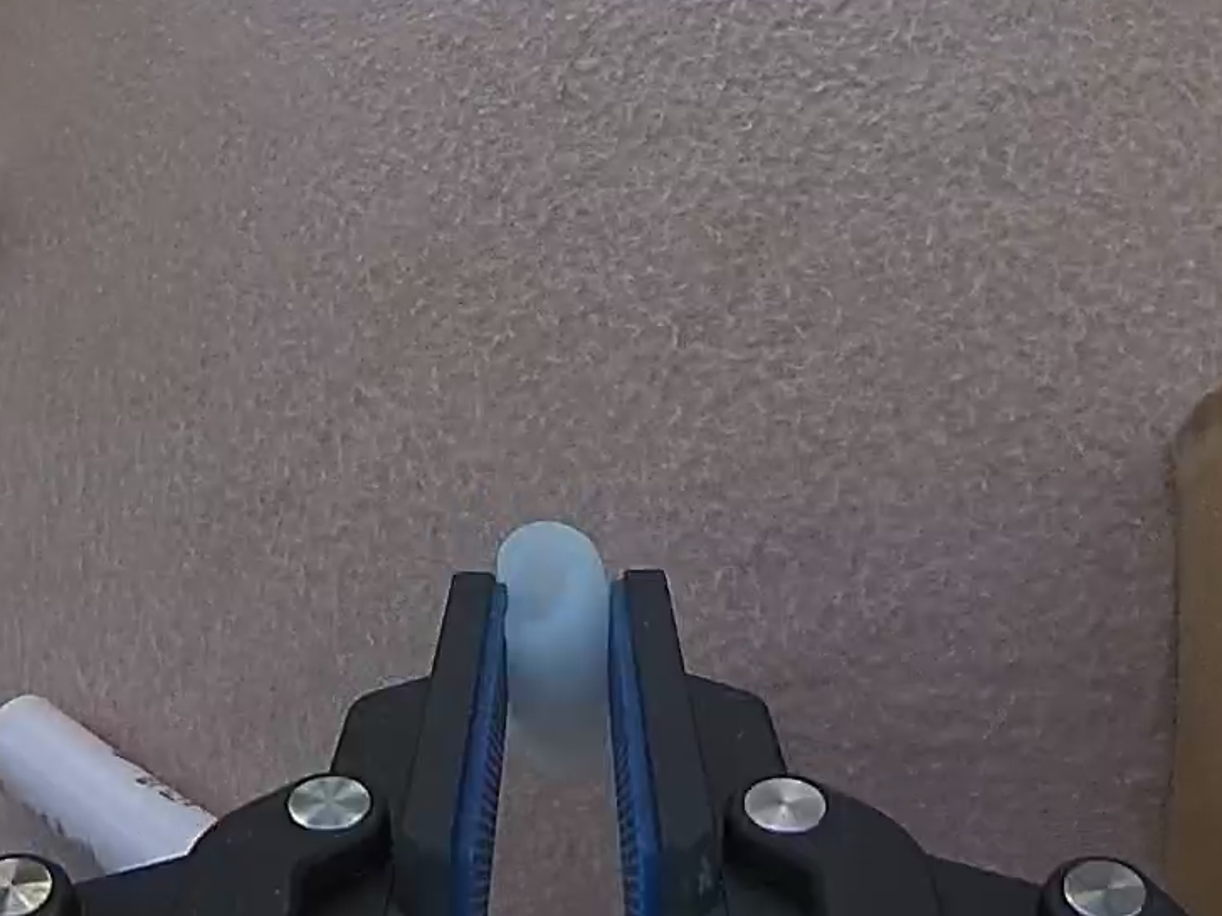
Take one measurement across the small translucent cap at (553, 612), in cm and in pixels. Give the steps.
Actual size ~ 3.2 cm
Endpoints: (553, 521), (553, 765)
Size in the image = 765 - 521 = 244 px
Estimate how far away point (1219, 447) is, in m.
0.11
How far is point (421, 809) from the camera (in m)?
0.08
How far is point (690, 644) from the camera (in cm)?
14.8
